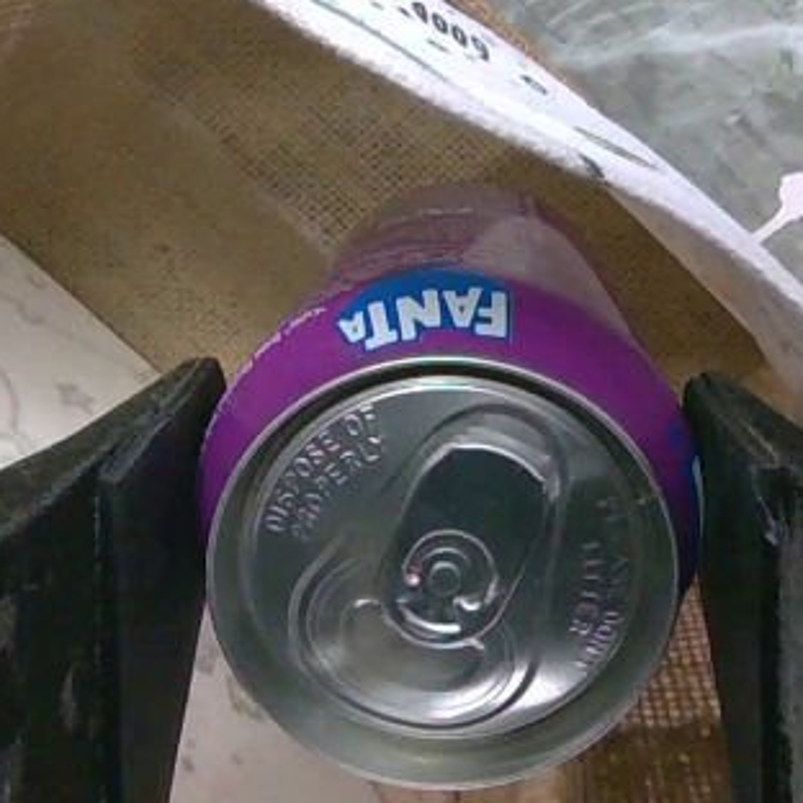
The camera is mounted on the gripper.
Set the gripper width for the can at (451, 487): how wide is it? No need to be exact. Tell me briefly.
Measured across, the can at (451, 487) comes to 6 cm.
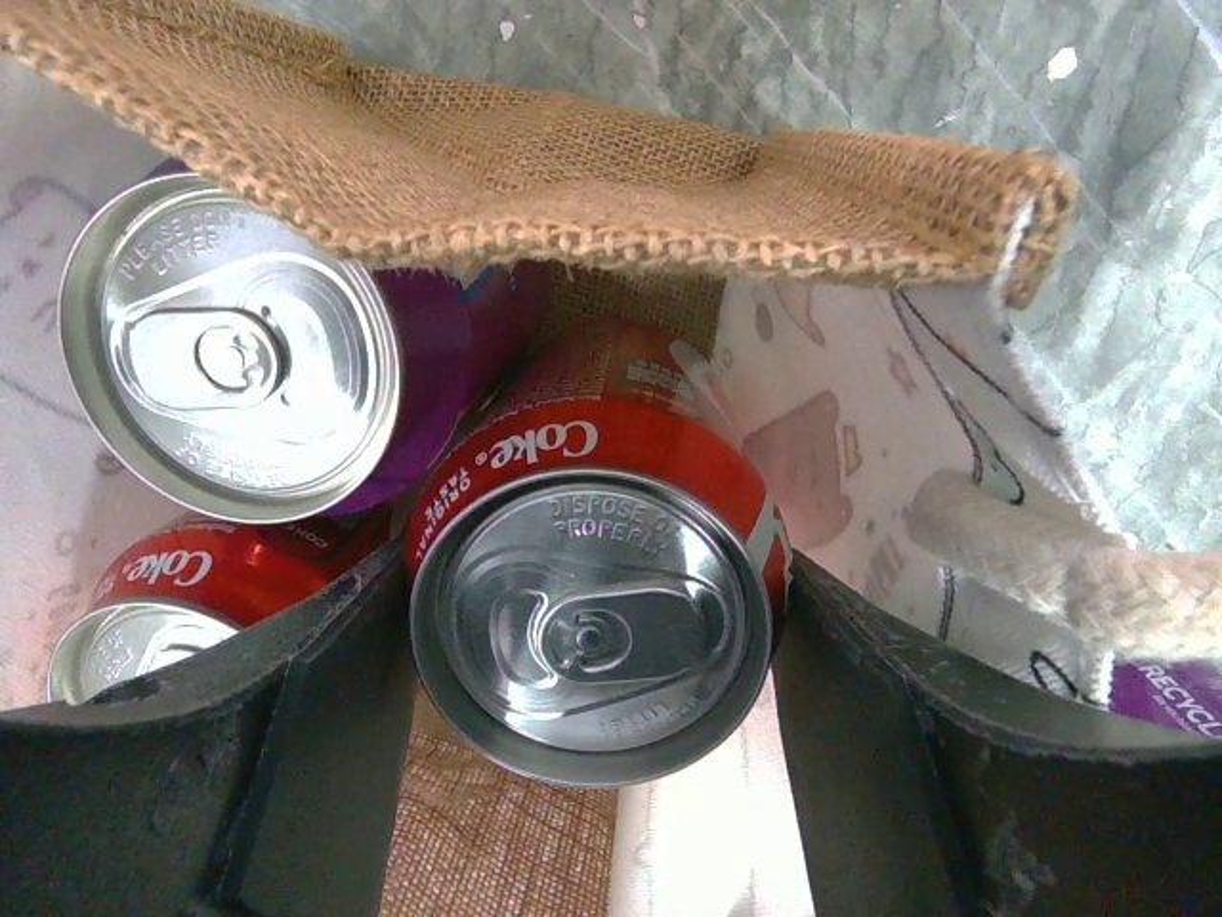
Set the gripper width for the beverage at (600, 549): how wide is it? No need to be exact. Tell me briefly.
Measured across, the beverage at (600, 549) comes to 6 cm.
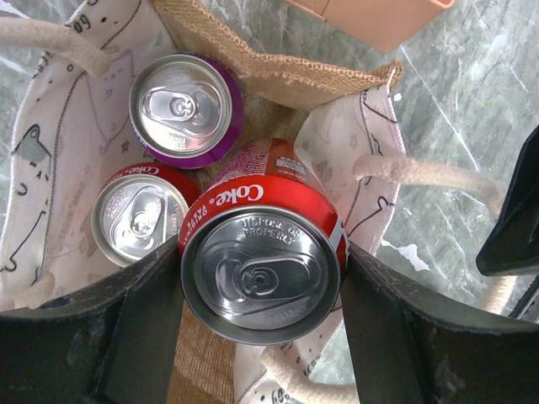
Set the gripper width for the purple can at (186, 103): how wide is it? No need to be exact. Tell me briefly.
Measured across, the purple can at (186, 103) comes to 6 cm.
